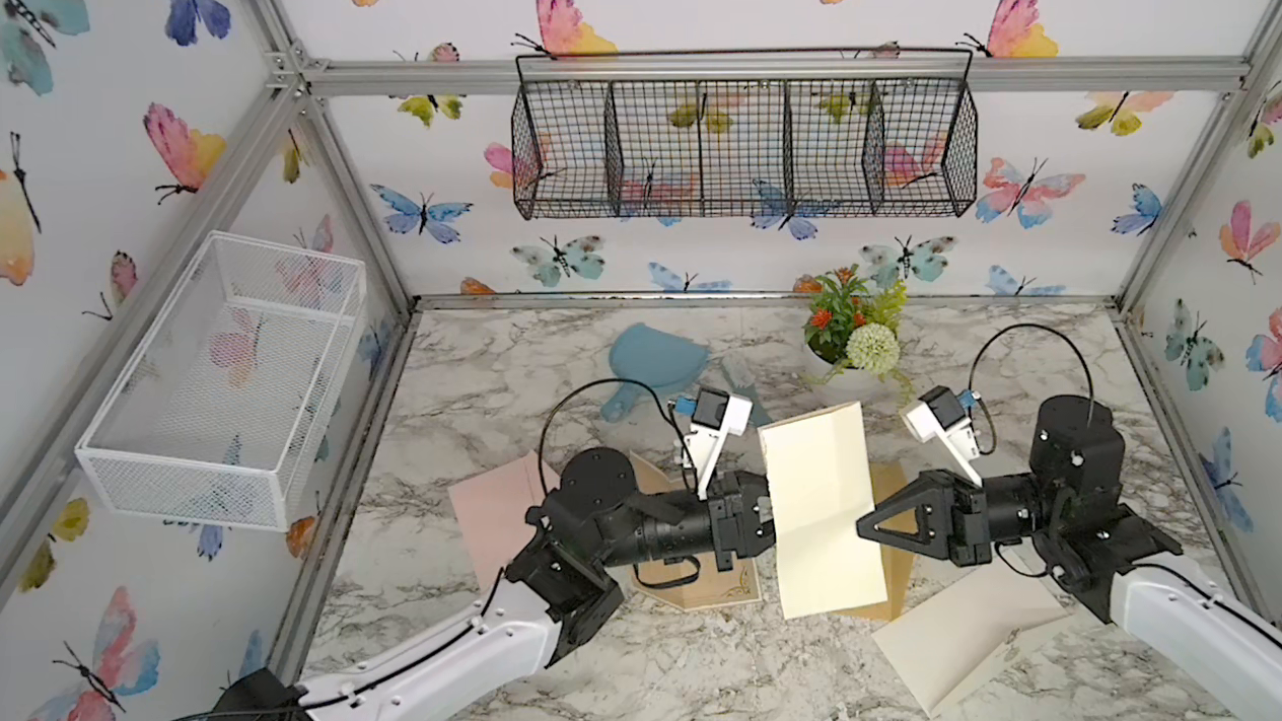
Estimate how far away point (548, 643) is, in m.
0.574
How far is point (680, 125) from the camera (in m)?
0.994
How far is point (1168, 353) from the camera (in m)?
1.180
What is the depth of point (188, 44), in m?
0.806
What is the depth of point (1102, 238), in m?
1.183
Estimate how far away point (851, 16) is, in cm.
92.6
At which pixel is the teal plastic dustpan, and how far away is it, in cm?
(645, 357), 116.6 cm
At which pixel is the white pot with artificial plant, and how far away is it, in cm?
(852, 334), 98.0 cm
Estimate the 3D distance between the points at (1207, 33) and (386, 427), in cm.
119.5
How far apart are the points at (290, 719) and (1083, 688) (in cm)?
78.9
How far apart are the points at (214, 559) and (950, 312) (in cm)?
104.5
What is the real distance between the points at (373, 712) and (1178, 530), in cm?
94.8
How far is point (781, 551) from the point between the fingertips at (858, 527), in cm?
7.4
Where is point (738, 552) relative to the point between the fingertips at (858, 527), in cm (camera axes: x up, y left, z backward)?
-1.4, 10.7, 3.1
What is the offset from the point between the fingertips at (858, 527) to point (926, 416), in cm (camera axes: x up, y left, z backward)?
10.0, -5.5, 2.0
